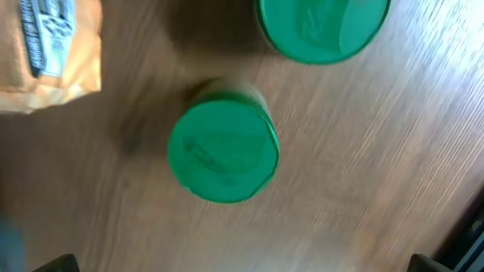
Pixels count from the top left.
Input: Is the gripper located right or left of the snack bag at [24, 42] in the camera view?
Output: right
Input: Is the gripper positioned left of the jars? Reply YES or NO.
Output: NO.
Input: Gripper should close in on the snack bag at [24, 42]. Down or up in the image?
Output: up
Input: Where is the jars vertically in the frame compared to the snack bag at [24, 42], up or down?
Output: down
